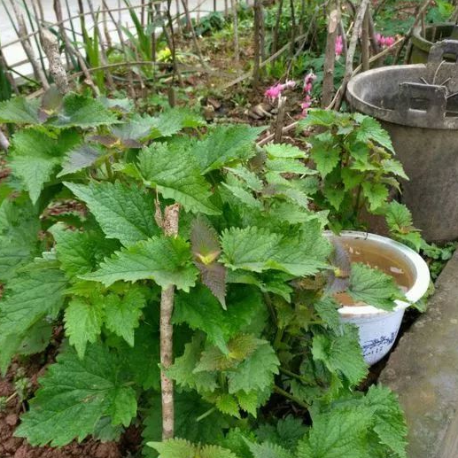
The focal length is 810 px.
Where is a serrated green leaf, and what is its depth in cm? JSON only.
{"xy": [73, 397], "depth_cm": 143.2}
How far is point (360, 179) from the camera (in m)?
1.914
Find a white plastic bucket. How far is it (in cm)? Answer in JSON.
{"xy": [375, 317], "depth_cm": 174.4}
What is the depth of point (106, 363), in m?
1.468
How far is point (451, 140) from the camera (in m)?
2.085
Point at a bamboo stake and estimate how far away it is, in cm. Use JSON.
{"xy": [168, 331], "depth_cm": 133.4}
